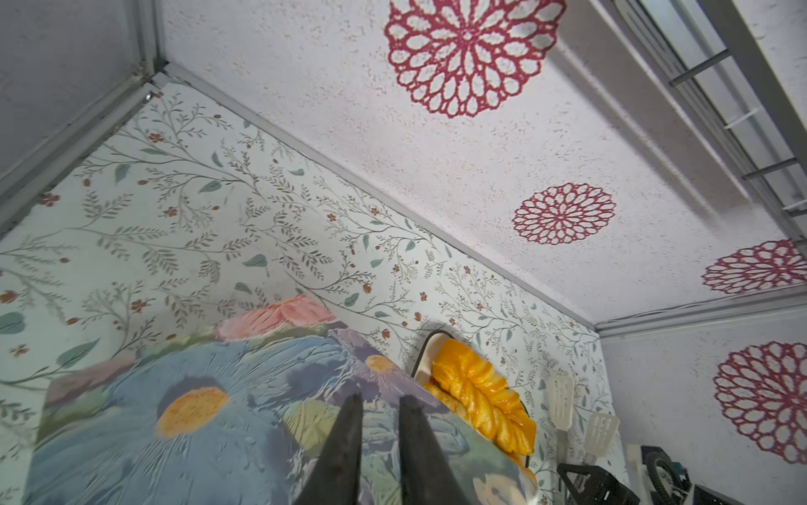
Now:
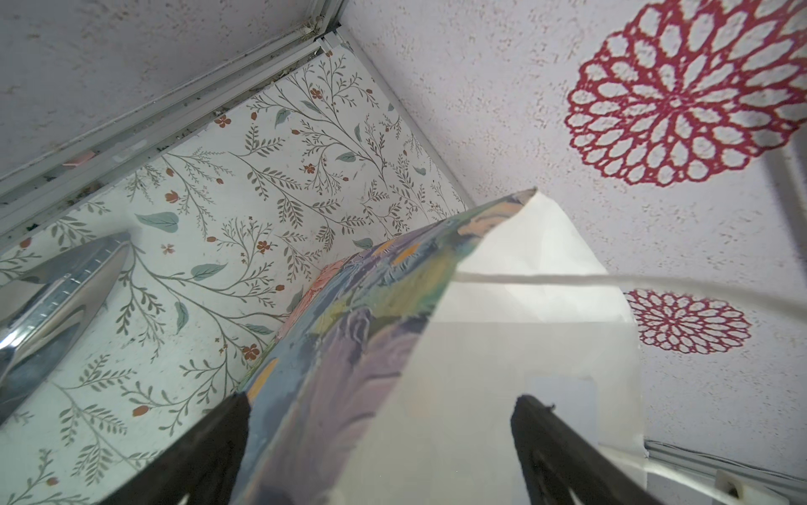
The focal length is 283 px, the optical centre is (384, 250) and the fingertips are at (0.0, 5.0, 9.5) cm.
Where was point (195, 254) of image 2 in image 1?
[56, 343]
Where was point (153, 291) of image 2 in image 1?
[14, 399]
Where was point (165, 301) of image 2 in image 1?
[33, 404]
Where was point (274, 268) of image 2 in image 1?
[158, 322]
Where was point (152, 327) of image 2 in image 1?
[23, 435]
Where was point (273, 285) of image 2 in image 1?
[162, 337]
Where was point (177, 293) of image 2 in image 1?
[45, 389]
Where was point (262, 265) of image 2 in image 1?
[143, 324]
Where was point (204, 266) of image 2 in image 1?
[72, 350]
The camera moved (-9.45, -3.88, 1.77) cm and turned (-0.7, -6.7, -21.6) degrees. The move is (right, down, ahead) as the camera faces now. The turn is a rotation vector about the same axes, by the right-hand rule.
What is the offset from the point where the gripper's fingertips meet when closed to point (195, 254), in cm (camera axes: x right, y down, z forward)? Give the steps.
Same point in image 1: (56, 343)
Lens distortion: small
With the camera's turn undone = (56, 343) rotated by (0.7, 6.7, 21.6) degrees = (116, 222)
Shift in x = 116 - 195 = -79 px
Pixels from centre = 116 - 384 = -268 px
Depth = (focal length · move right - pixels from centre · move ahead) / shift = (283 · (-9.45) - (-268) · 1.77) / (-79) = (-2674.35 - (-474.36)) / (-79) = -2199.99 / (-79) = 27.8 cm
Right of the camera = (x - centre x) · depth / focal length = (195 - 384) · 27.8 / 283 = -18.6 cm
Down from the camera = (y - centre y) · depth / focal length = (254 - 250) · 27.8 / 283 = 0.4 cm
From the fingertips = (right, down, depth) - fingertips = (-18.6, 0.4, 27.8) - (0.0, 5.0, 9.5) = (-18.6, -4.6, 18.3) cm
Would the fingertips close on that exact spot? no
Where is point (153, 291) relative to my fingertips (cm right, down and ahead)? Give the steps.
Same point in image 1: (14, 399)
Lens distortion: small
With the camera's turn undone = (14, 399) rotated by (0.7, 6.7, 21.6) degrees = (70, 254)
Shift in x = 70 - 153 = -83 px
Pixels from centre = 70 - 384 = -314 px
Depth = (focal length · move right - pixels from centre · move ahead) / shift = (283 · (-9.45) - (-314) · 1.77) / (-83) = (-2674.35 - (-555.78)) / (-83) = -2118.57 / (-83) = 25.5 cm
Right of the camera ≈ -20.8 cm
Down from the camera ≈ 3.4 cm
From the fingertips = (right, down, depth) - fingertips = (-20.8, 3.4, 25.5) - (0.0, 5.0, 9.5) = (-20.8, -1.6, 16.0) cm
Would the fingertips close on that exact spot? no
